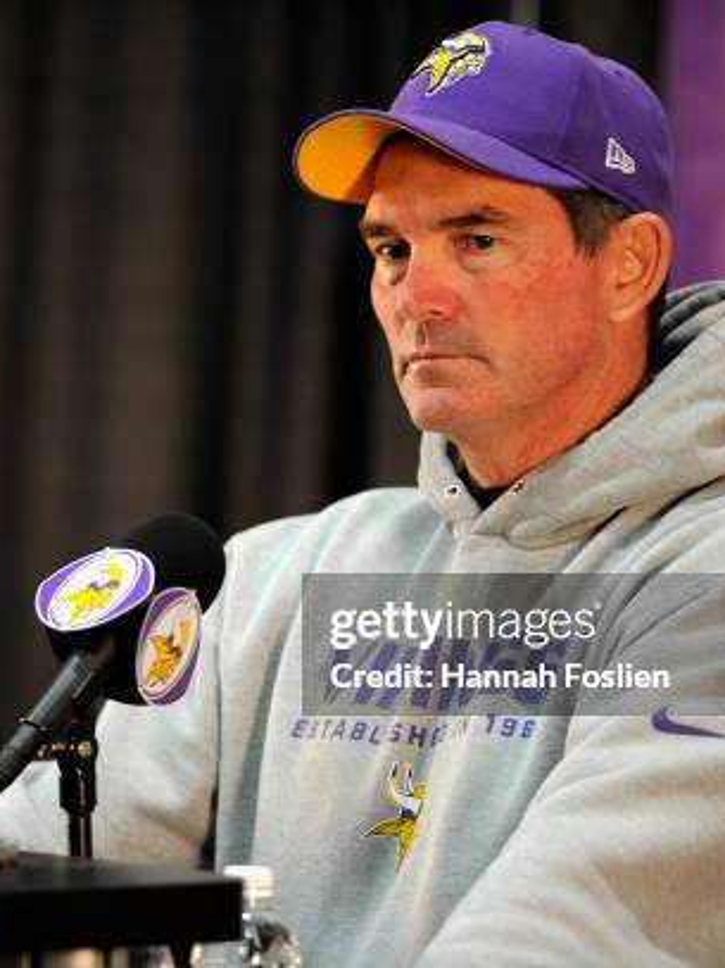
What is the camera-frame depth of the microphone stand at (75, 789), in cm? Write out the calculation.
Opposite edges: (82, 704), (75, 856)
Real size parallel to the image plane ≈ 8.1 cm
Size in pixels = √((82 − 75)² + (856 − 704)²) = 152 px
Focal length ≈ 10820 px
Depth = focal length × real size / size in pixels = 10820 × 8.1 / 152 = 576.6 cm
